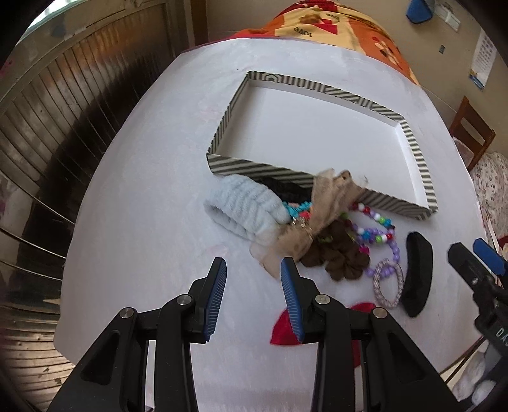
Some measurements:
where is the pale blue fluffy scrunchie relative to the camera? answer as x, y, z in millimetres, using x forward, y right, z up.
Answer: (180, -11, 7)
